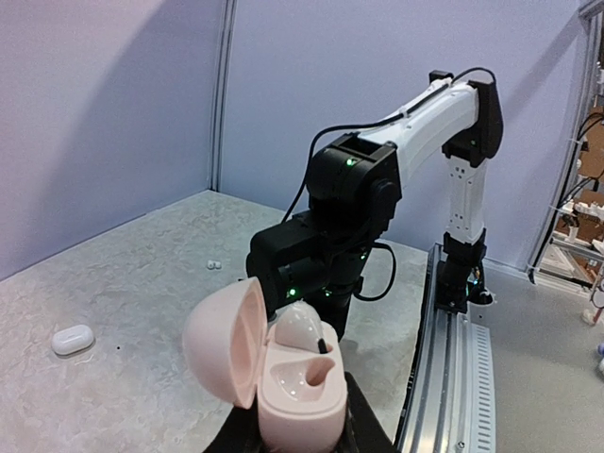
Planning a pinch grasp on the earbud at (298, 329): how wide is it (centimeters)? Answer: 1.2 centimeters or so.
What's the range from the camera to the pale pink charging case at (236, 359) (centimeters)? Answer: Around 6.6 centimeters.
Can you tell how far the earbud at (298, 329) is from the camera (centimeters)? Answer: I'd say 8.3 centimeters.
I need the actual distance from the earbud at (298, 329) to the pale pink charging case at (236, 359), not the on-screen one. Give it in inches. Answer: Around 0.9 inches, point to point.
